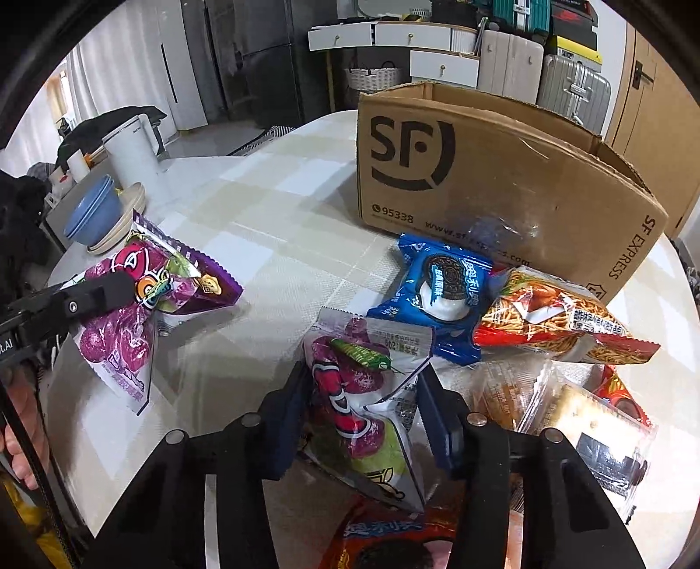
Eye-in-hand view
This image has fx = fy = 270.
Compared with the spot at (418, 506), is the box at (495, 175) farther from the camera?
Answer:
yep
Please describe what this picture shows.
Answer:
The picture shows a gripper positioned around a purple snack packet on a table with a checked cloth, with other packaged snacks and a large shipping box nearby.
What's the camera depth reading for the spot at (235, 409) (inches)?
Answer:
approx. 5.1 in
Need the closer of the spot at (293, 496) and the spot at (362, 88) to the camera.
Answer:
the spot at (293, 496)
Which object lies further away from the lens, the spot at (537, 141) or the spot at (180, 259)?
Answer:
the spot at (180, 259)
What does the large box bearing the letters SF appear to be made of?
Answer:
Brown corrugated cardboard
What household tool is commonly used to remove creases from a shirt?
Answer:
A clothes iron
